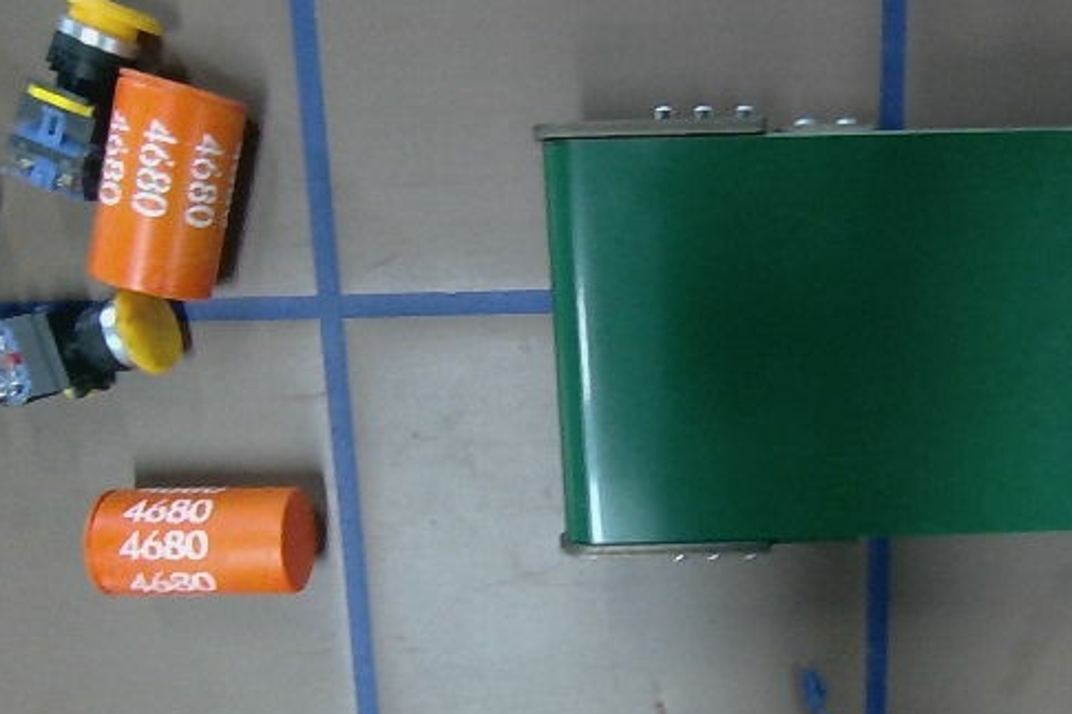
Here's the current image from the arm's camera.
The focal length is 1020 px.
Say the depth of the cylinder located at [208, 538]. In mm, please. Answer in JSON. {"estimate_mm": 419}
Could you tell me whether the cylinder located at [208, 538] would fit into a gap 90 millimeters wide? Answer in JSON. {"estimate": true}
